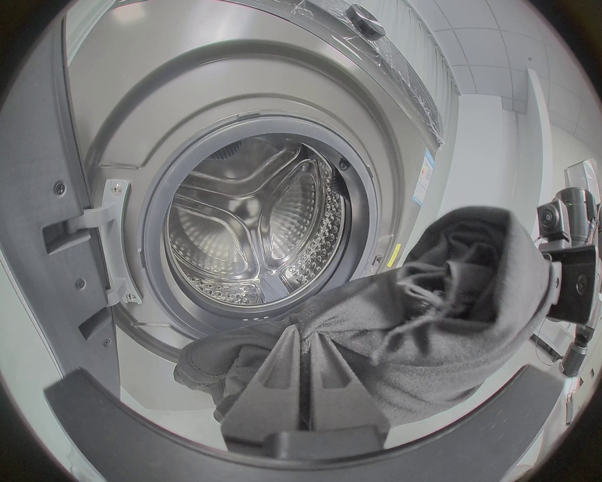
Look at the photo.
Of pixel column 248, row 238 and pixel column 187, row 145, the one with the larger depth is pixel column 248, row 238.
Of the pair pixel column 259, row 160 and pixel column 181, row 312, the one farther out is pixel column 259, row 160.
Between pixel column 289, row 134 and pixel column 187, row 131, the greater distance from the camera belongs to pixel column 289, row 134.
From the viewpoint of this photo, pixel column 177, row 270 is 19.0 centimetres away.
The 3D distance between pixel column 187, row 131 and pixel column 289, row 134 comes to 9.4 centimetres.
